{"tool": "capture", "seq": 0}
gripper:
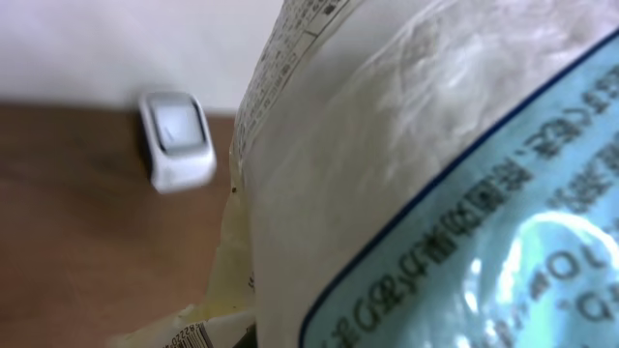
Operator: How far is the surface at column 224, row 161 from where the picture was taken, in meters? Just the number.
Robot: 0.570
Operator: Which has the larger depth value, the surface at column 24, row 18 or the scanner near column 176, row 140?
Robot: scanner near column 176, row 140
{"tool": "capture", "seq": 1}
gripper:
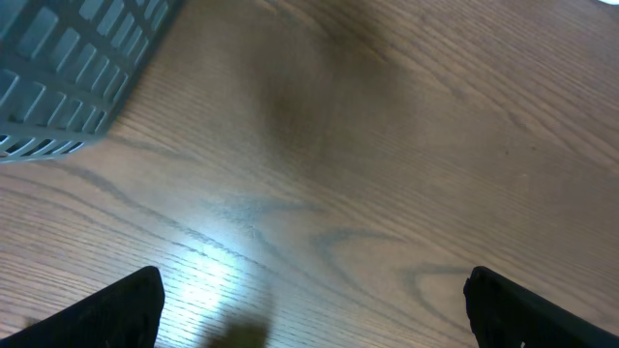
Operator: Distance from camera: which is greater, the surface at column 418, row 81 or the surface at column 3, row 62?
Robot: surface at column 418, row 81
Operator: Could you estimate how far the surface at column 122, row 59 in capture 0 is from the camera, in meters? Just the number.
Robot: 0.400
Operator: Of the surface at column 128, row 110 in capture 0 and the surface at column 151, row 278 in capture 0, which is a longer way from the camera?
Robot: surface at column 128, row 110 in capture 0
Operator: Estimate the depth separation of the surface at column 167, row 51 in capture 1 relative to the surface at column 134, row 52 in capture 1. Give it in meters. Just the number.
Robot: 0.058
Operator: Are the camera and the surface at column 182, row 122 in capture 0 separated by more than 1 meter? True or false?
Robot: false
